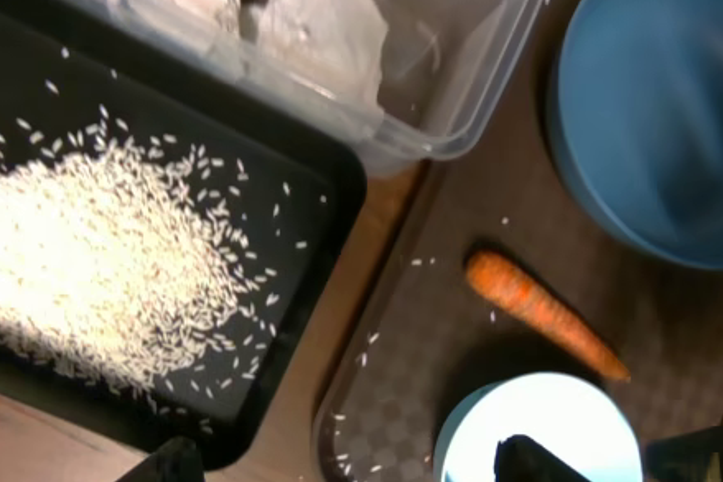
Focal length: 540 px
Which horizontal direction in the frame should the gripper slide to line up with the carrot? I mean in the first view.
right

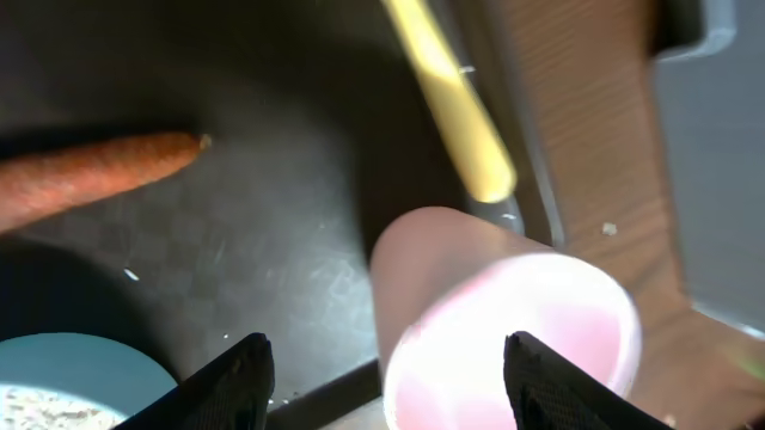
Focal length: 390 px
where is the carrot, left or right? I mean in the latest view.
left

